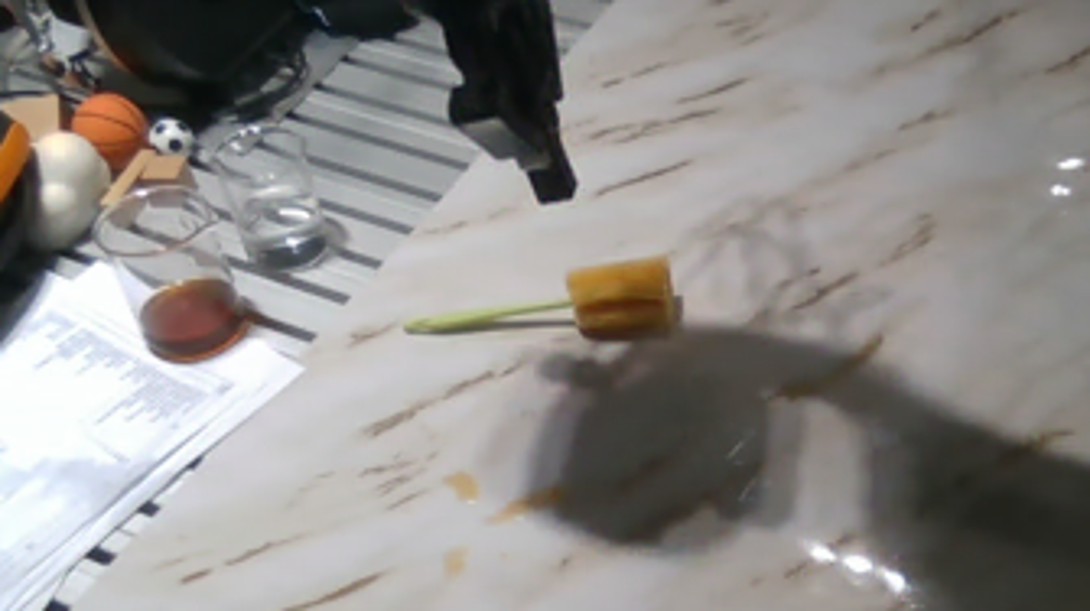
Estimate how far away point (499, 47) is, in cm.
76.1
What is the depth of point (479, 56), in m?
0.746
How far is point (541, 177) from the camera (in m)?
0.820
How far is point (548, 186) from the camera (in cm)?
82.4
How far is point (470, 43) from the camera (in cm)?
74.9
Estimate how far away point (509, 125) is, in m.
0.760
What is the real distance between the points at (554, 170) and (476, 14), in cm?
10.6
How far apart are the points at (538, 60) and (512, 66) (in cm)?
2.7
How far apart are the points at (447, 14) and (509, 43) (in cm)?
3.8
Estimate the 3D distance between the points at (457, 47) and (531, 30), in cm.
5.2
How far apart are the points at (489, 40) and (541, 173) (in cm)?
8.7
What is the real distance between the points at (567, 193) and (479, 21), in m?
0.116
